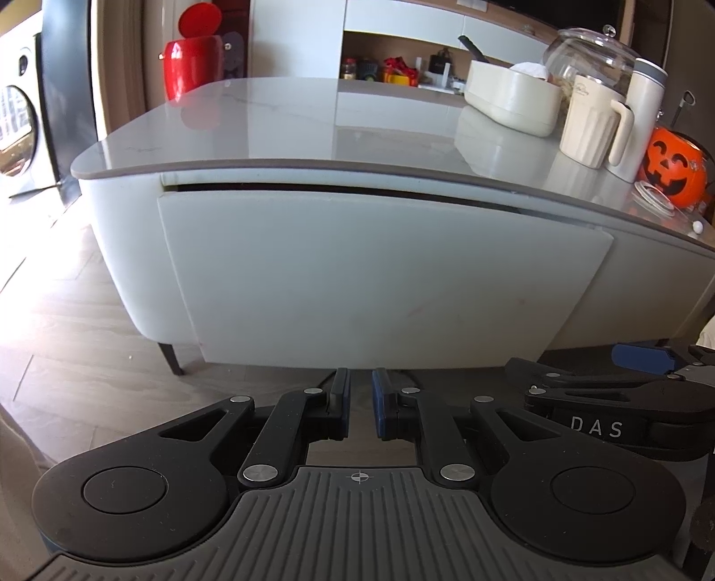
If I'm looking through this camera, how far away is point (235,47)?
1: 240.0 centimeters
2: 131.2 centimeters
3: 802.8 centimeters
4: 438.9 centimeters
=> 2
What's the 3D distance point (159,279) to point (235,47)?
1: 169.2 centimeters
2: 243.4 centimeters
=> 1
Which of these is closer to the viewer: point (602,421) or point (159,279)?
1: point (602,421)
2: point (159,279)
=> 1
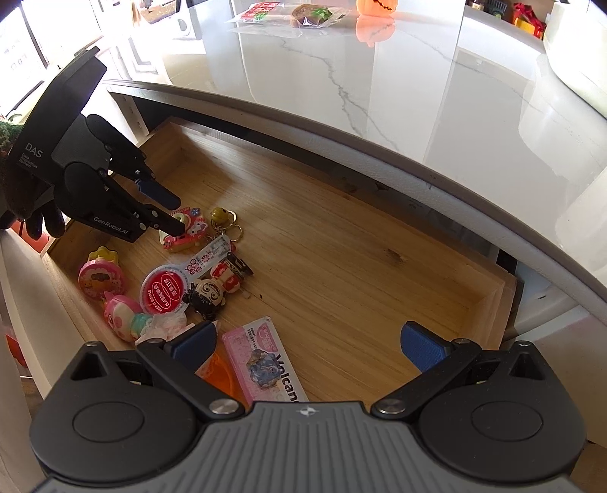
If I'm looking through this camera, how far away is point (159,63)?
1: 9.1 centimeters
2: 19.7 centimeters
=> 2
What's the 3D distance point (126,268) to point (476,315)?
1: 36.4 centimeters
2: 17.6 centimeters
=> 1
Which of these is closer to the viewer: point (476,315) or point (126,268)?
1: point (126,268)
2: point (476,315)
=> 2
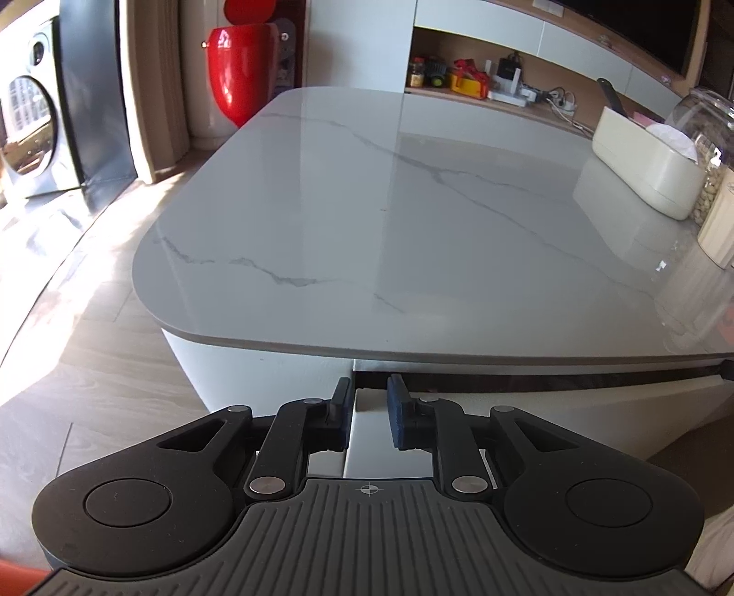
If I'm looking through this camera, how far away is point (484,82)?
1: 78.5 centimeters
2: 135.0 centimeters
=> 2
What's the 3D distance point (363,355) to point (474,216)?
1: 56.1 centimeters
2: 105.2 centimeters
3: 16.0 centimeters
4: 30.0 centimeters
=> 3
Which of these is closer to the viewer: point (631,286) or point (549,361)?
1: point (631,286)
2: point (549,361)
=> 2
